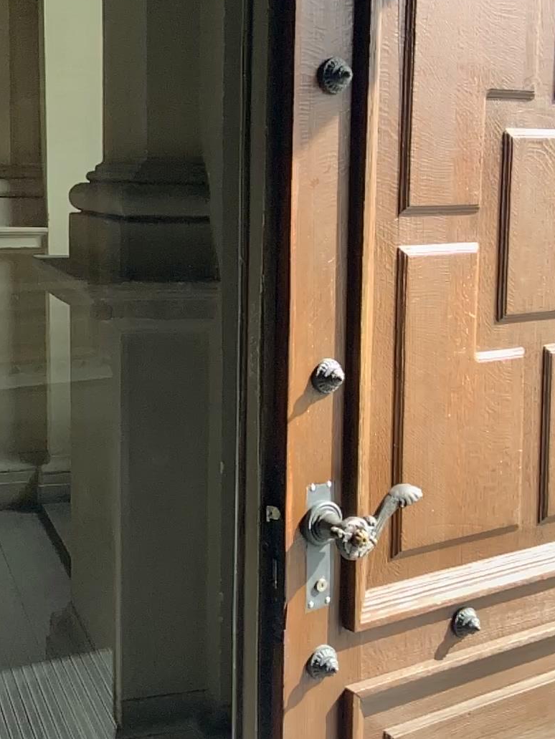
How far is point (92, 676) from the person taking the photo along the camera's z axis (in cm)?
319

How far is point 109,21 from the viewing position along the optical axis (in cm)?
314

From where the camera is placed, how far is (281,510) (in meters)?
2.02

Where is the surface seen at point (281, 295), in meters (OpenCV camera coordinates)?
(0.01, -0.13, 1.96)

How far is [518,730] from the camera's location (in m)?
2.49

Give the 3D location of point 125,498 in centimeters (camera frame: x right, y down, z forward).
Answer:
(-39, 34, 298)

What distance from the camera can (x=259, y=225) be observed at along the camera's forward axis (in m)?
1.94

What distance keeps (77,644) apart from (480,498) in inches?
63.7

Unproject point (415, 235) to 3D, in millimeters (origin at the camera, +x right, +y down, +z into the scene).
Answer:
(253, -246, 2104)

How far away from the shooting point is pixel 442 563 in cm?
229

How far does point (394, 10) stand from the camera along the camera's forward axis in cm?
199

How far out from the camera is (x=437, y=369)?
219 centimetres

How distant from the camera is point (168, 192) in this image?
2791 mm

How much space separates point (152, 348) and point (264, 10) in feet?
3.83
